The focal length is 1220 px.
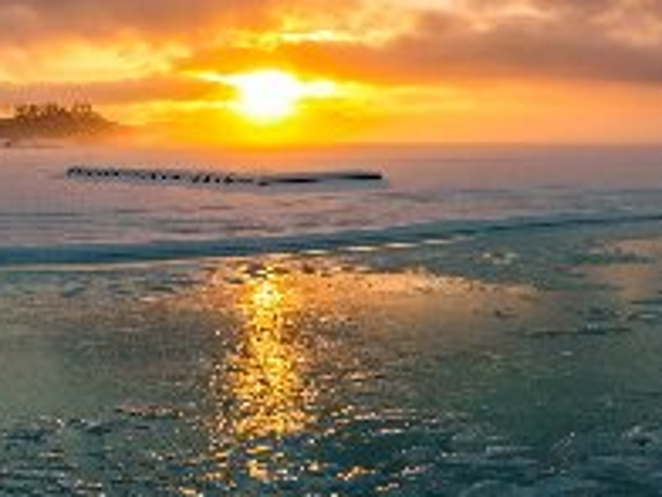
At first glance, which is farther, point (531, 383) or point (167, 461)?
point (531, 383)

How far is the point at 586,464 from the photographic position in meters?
9.81

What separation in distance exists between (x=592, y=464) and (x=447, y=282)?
11514mm

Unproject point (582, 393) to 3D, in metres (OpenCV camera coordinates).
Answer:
(2.48, 1.44, 12.29)

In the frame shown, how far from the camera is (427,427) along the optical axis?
10862mm

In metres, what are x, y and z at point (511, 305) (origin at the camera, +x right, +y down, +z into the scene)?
(2.65, 0.85, 18.25)

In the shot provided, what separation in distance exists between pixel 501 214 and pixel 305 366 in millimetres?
23810

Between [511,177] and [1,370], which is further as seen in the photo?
[511,177]

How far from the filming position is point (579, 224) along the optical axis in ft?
113

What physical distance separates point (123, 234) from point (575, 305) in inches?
577

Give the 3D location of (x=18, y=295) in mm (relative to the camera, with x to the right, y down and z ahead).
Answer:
(-5028, 760, 19443)

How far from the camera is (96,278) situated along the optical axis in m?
21.9

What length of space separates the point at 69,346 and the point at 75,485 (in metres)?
5.89

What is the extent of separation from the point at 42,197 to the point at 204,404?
36074 mm

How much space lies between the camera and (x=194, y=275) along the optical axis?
887 inches

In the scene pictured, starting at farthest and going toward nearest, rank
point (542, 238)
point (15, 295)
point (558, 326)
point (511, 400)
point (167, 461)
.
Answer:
1. point (542, 238)
2. point (15, 295)
3. point (558, 326)
4. point (511, 400)
5. point (167, 461)

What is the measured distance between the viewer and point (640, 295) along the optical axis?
19.6m

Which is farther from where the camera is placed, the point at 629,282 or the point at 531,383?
the point at 629,282

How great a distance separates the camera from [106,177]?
71.5m

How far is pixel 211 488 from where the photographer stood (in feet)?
30.0

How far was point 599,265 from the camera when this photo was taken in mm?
23899

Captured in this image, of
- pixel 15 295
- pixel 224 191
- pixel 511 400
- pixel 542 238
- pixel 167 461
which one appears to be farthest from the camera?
pixel 224 191

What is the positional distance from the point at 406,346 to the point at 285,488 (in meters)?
5.79
